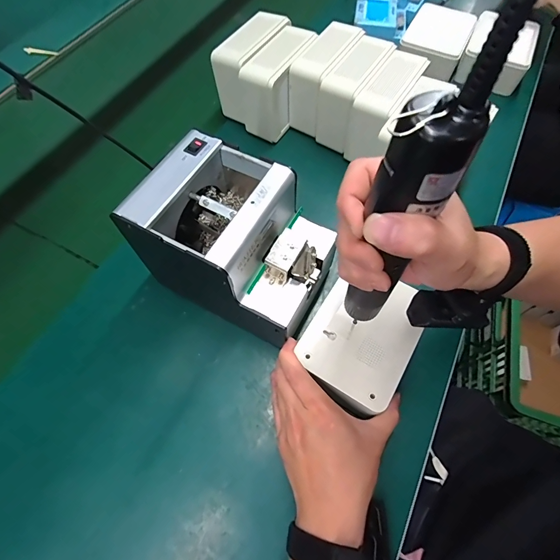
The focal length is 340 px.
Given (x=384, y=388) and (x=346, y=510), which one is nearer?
(x=346, y=510)

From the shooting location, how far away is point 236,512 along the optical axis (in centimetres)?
32.2

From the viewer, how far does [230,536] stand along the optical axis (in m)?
0.315

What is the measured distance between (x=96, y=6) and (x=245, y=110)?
58.2 centimetres

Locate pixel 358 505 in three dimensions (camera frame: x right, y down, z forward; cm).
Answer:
(6.1, 17.6, 26.2)

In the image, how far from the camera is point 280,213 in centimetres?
36.7

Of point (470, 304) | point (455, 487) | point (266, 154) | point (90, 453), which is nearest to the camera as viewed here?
point (470, 304)

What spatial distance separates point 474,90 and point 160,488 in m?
0.396

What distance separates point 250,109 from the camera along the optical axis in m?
0.495

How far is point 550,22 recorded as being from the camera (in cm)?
56.7

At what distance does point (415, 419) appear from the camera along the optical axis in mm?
350

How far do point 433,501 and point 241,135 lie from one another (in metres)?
0.590

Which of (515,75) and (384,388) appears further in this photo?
(515,75)

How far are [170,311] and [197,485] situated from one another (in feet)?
0.625

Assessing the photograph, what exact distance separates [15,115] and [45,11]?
14.43 inches

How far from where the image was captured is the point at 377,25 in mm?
600

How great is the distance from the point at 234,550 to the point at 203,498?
0.052m

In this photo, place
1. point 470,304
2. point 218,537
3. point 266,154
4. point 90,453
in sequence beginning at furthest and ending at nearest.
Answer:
point 266,154, point 90,453, point 218,537, point 470,304

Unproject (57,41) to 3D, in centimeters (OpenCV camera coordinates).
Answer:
(-45.9, -49.3, 69.8)

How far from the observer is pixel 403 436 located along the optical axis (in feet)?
1.122

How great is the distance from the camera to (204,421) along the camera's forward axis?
36.5 cm

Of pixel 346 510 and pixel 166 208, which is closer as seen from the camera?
pixel 346 510

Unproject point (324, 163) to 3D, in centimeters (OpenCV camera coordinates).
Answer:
(6.9, -17.8, 51.3)
